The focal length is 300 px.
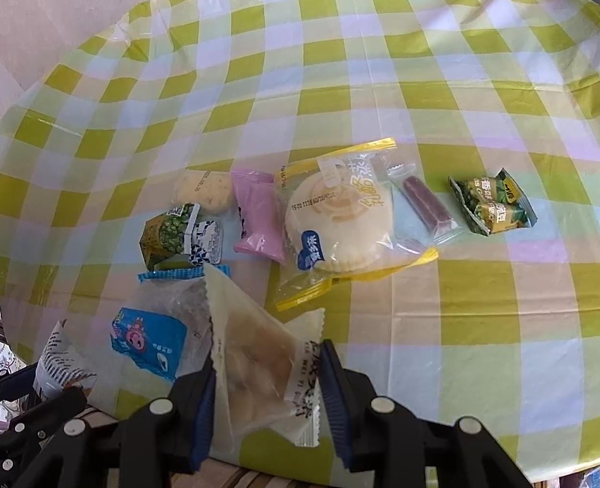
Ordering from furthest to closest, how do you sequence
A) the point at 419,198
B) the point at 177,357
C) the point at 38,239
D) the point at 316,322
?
the point at 38,239 > the point at 419,198 > the point at 177,357 > the point at 316,322

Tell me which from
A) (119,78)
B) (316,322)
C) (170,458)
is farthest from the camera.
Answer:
(119,78)

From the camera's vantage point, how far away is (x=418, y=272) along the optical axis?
17.9 centimetres

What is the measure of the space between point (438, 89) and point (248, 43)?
285 mm

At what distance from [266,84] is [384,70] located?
0.479 ft

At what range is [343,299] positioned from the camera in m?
0.182

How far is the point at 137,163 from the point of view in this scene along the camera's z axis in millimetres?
331

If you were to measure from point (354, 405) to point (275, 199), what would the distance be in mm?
163

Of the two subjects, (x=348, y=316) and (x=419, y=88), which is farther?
(x=419, y=88)

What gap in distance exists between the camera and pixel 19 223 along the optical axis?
27.7cm

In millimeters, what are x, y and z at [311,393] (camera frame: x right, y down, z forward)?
(5, 54, 100)

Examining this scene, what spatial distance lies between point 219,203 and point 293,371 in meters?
0.166

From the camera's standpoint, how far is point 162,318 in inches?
6.20

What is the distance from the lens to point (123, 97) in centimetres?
38.0

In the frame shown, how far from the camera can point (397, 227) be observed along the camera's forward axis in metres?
0.198

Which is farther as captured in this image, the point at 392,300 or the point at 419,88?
the point at 419,88

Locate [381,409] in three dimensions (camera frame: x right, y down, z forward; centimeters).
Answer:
(2.4, 4.5, 7.2)

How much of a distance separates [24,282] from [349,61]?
518 mm

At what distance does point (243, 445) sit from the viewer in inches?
5.82

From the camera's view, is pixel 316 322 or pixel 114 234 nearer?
pixel 316 322

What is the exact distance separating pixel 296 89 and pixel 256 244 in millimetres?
226

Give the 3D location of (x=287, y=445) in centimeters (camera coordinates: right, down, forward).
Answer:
(-0.5, 11.5, 14.3)

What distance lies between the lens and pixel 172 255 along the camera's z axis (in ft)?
0.712
